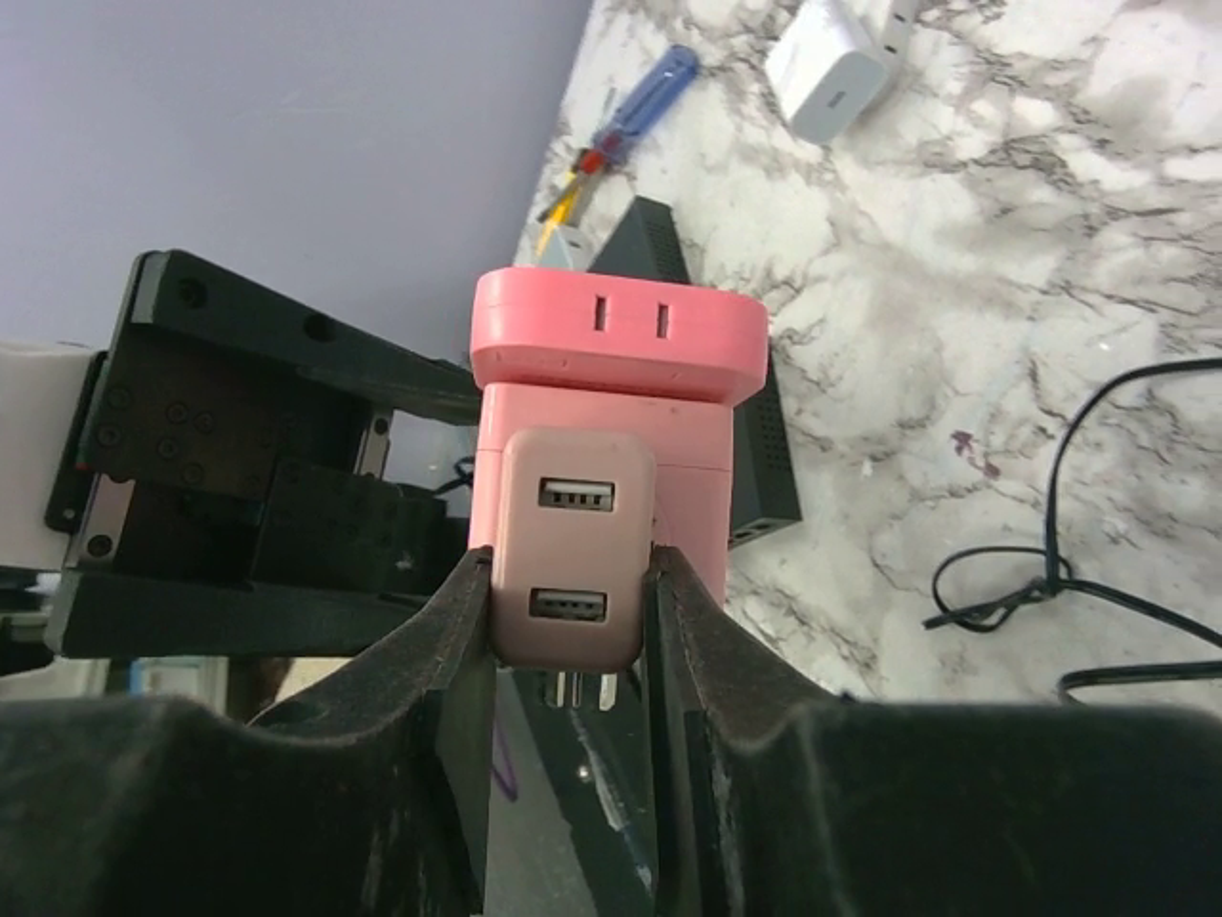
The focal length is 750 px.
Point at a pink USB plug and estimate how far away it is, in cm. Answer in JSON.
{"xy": [613, 381], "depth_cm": 16.4}
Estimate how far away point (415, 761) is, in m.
0.066
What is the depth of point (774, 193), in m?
0.391
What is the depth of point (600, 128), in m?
0.578
